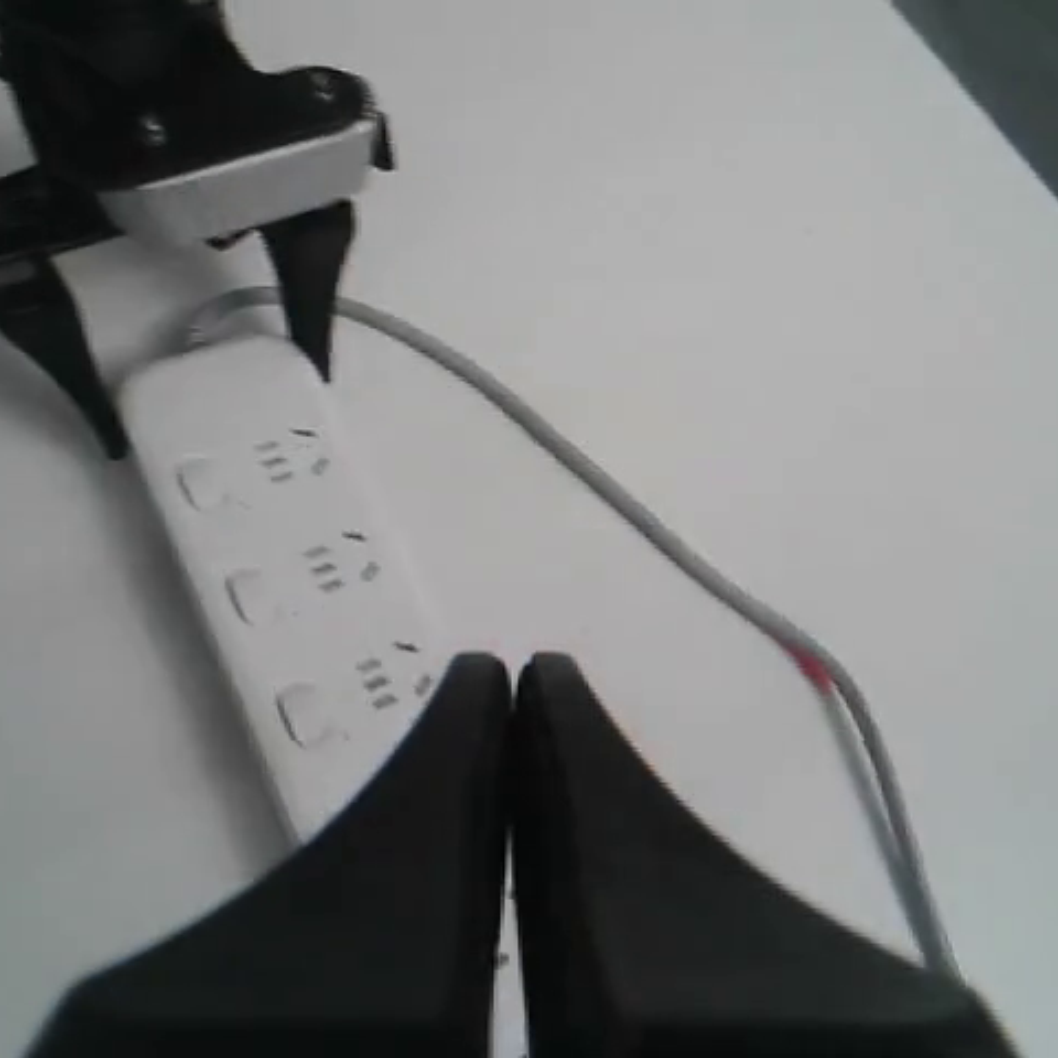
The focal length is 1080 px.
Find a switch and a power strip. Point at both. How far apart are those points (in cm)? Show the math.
Switch: at (303, 699), depth: about 34.8 cm
Power strip: at (336, 651), depth: about 35.7 cm
Difference in the image plane: about 1.7 cm
Depth difference = 35.7 - 34.8 = 0.9 cm
Total distance = sqrt(difference in the image plane^2 + depth difference^2) = sqrt(1.7^2 + 0.9^2) = 1.9 cm
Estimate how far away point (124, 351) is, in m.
0.42
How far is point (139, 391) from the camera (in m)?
0.38
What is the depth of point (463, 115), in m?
0.50
